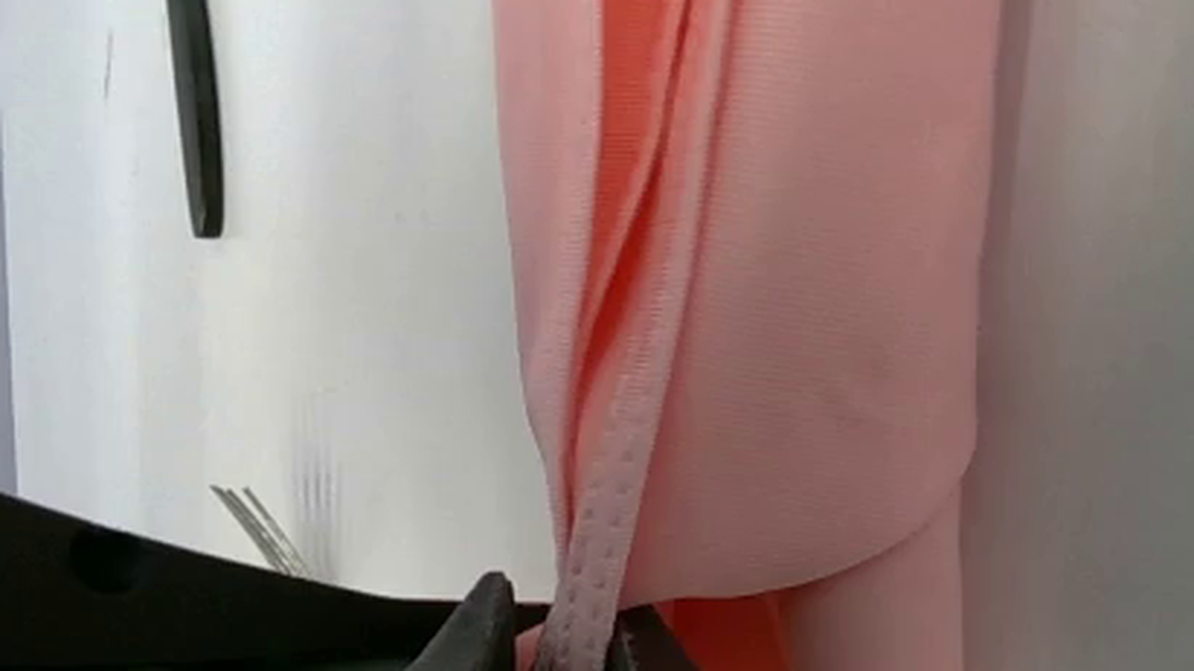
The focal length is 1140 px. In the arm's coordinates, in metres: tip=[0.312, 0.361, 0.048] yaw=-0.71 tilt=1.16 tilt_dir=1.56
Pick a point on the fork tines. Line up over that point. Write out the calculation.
Fork tines: pixel (265, 530)
Where the gripper would land: (552, 609)
Gap right in the image ≈ -0.173 m
Gap up in the image ≈ -0.013 m (measured parallel to the ground, though from here the point appears above the landing spot)
Image right, in the arm's axes = (cos(yaw), sin(yaw)) = (cos(-0.71), sin(-0.71)) = (0.758, -0.652)
Image up, in the arm's axes = (-sin(yaw), cos(yaw)) = (0.652, 0.758)
Move = gap right * image right + gap up * image up = -0.173 * (0.758, -0.652) + (-0.013) * (0.652, 0.758) = (-0.140, 0.103) m
Target = tip + move = (0.312, 0.361) + (-0.140, 0.103) = (0.172, 0.464) m
Distance to move = sqrt((-0.140)^2 + 0.103^2) = 0.174 m
Lined up before moving (within 0.02 m)? 0.174 >= 0.02, so no
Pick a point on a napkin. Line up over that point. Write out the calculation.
Napkin: pixel (803, 184)
Where the gripper would land: (552, 609)
Gap right in the image ≈ 0.036 m
Gap up in the image ≈ 0.051 m
Image right, in the arm's axes = (cos(yaw), sin(yaw)) = (cos(-0.71), sin(-0.71)) = (0.758, -0.652)
Image up, in the arm's axes = (-sin(yaw), cos(yaw)) = (0.652, 0.758)
Move = gap right * image right + gap up * image up = 0.036 * (0.758, -0.652) + 0.051 * (0.652, 0.758) = (0.061, 0.015) m
Target = tip + move = (0.312, 0.361) + (0.061, 0.015) = (0.373, 0.376) m
Distance to move = sqrt(0.061^2 + 0.015^2) = 0.063 m
Lined up before moving (within 0.02 m)? 0.063 >= 0.02, so no
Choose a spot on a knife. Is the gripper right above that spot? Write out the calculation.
Knife: pixel (181, 13)
Where the gripper would land: (552, 609)
Gap right in the image ≈ -0.207 m
Gap up in the image ≈ 0.128 m
Image right, in the arm's axes = (cos(yaw), sin(yaw)) = (cos(-0.71), sin(-0.71)) = (0.758, -0.652)
Image up, in the arm's axes = (-sin(yaw), cos(yaw)) = (0.652, 0.758)
Move = gap right * image right + gap up * image up = -0.207 * (0.758, -0.652) + 0.128 * (0.652, 0.758) = (-0.073, 0.232) m
Target = tip + move = (0.312, 0.361) + (-0.073, 0.232) = (0.239, 0.593) m
Distance to move = sqrt((-0.073)^2 + 0.232^2) = 0.243 m
Lined up (within 0.02 m)? 0.243 >= 0.02, so no
